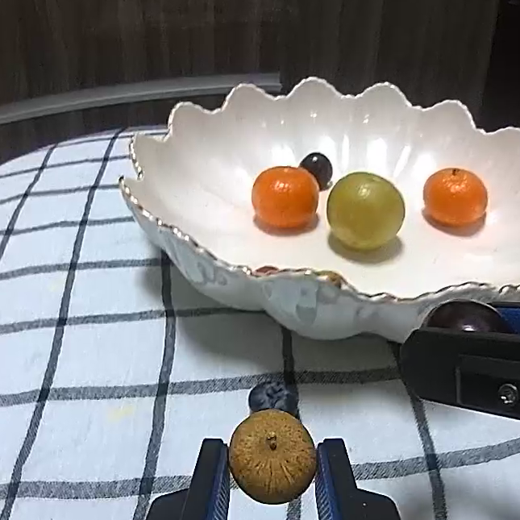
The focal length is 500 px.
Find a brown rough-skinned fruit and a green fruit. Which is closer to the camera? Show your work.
Brown rough-skinned fruit: at (270, 450), depth ≈ 11.0 cm
Green fruit: at (364, 206), depth ≈ 27.6 cm
Depths: 11.0 < 27.6
Closer: brown rough-skinned fruit
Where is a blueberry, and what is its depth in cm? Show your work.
Location: (266, 396)
Edge pixels: (249, 394), (297, 398)
Size in pixels = √((297 − 249)² + (398 − 394)²) = 48 px
True size ≈ 2.1 cm
Depth = focal length × true size ÷ size in pixels = 500 × 2.1 ÷ 48 = 21.9 cm
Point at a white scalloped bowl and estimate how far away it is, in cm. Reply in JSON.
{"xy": [189, 192], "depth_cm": 32.0}
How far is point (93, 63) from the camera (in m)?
0.710
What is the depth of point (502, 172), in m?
0.323
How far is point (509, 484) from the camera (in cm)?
19.2
